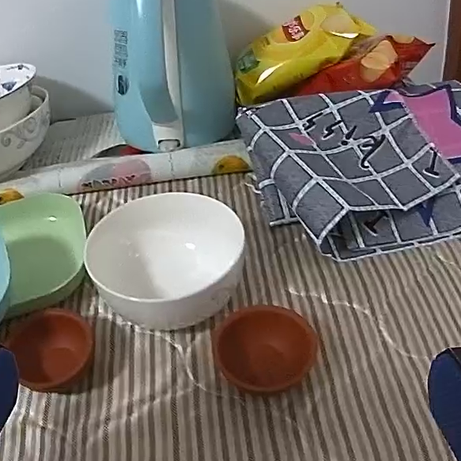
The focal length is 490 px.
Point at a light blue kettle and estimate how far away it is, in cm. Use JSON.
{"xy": [172, 64], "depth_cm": 47.4}
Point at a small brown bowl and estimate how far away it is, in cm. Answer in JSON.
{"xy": [264, 346], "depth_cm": 34.2}
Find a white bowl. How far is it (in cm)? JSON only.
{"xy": [164, 261], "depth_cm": 40.5}
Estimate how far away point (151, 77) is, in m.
0.437
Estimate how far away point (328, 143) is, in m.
0.466
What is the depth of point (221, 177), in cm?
51.9
